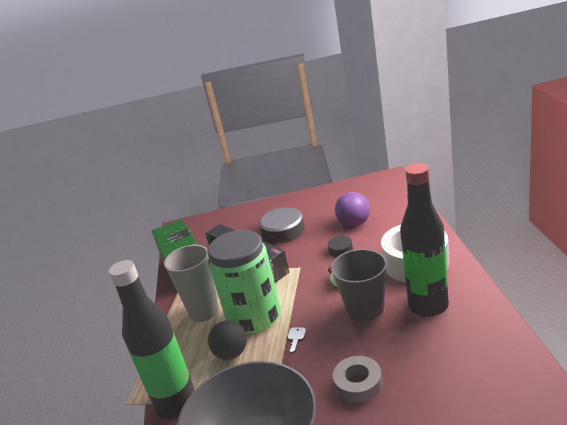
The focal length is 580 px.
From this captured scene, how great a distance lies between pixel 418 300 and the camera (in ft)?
2.766

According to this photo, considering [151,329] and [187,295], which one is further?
[187,295]

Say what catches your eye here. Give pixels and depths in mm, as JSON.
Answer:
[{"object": "bottle", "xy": [423, 247], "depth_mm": 790}, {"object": "cup", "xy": [193, 281], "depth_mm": 889}, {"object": "can", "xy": [282, 225], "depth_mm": 1088}, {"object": "jar", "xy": [244, 280], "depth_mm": 833}]

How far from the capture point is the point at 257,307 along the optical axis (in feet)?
2.826

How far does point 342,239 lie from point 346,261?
6.06 inches

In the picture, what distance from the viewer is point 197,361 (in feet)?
2.818

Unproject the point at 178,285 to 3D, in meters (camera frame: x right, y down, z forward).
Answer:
(-0.164, 0.113, 0.897)

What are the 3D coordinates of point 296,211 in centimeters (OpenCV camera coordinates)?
(2.6, -0.2, 112.4)

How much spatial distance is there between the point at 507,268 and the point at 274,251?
1.543m

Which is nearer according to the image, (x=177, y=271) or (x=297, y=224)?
(x=177, y=271)

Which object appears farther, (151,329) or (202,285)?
(202,285)

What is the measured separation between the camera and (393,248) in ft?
3.064

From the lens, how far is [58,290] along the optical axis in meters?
2.727

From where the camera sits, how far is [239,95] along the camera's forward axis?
2348 millimetres

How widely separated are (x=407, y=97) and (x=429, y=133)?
17.1cm

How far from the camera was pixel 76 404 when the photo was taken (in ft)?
6.716

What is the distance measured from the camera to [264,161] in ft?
7.954

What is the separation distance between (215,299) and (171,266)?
91 millimetres
